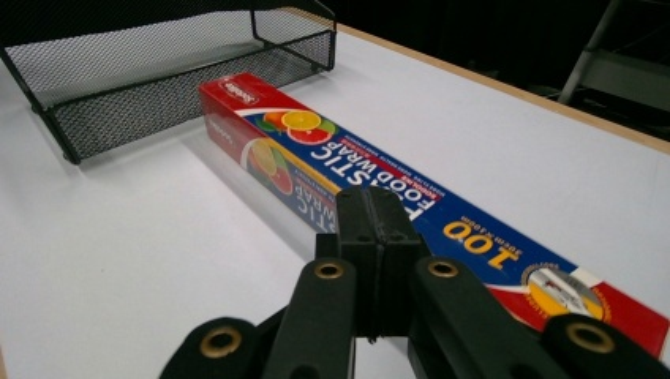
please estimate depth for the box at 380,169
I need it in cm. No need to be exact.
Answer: 22 centimeters
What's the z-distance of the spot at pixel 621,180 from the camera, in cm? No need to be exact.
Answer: 31 centimeters
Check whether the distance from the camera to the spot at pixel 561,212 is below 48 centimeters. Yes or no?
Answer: Yes
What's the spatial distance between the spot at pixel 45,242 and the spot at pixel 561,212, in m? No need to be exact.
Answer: 0.39 meters
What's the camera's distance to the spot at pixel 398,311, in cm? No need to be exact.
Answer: 8 centimeters
